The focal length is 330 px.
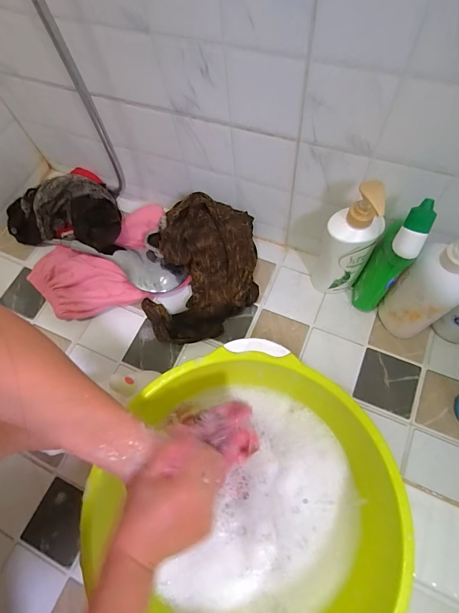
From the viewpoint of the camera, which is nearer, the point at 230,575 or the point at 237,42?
the point at 237,42

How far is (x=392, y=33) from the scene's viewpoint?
0.314 metres

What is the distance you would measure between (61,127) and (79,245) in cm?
23.6

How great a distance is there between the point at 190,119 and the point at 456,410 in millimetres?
617

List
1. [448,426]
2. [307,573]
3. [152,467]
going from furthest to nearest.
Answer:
[448,426], [307,573], [152,467]

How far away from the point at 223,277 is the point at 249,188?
0.162 m

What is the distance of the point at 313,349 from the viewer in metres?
0.597

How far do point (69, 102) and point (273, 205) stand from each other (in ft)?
1.332

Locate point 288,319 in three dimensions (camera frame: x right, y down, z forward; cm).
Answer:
(11.2, 2.5, 62.5)

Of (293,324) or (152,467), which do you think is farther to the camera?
(293,324)

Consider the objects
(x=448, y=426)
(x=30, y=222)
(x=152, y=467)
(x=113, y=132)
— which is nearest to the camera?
(x=152, y=467)

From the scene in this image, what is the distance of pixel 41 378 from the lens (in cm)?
29.0

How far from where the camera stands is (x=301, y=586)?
1.385 ft

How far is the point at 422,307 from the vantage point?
47.1 centimetres

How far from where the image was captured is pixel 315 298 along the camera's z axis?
0.631 meters

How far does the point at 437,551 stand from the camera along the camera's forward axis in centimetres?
47.7

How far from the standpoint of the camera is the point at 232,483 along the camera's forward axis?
0.484m

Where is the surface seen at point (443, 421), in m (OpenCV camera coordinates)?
(0.345, 0.186, 0.533)

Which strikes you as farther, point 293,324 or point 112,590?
point 293,324

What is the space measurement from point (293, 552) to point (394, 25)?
0.606 m

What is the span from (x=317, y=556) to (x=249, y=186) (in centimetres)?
56.3

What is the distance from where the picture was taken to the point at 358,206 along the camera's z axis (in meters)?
0.452

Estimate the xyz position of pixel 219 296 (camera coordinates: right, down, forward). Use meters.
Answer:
(-0.018, -0.018, 0.585)
